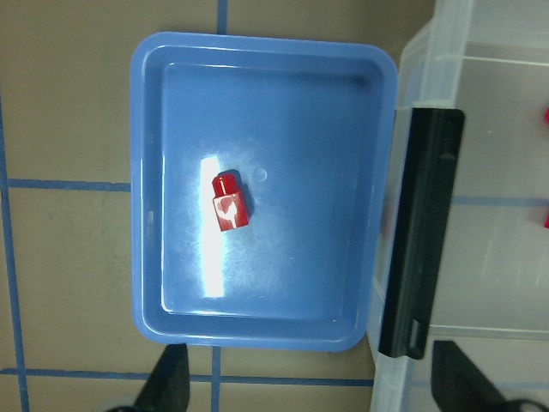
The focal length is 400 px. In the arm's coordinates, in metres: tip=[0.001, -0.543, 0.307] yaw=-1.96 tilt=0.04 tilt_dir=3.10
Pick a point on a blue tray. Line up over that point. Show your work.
Blue tray: pixel (292, 115)
Spot straight below the gripper: (286, 221)
Gap right in the image ~ 0.009 m
Gap up in the image ~ 0.115 m
Image right, in the arm's axes = (cos(yaw), sin(yaw)) = (cos(-1.96), sin(-1.96)) = (-0.379, -0.925)
Image up, in the arm's axes = (-sin(yaw), cos(yaw)) = (0.925, -0.379)
Move = gap right * image right + gap up * image up = 0.009 * (-0.379, -0.925) + 0.115 * (0.925, -0.379) = (0.103, -0.052) m
New position = tip + move = (0.001, -0.543) + (0.103, -0.052) = (0.104, -0.595) m
Distance to move = sqrt(0.103**2 + (-0.052)**2) = 0.115 m
Already lined up (within 0.02 m)? 0.115 >= 0.02, so no
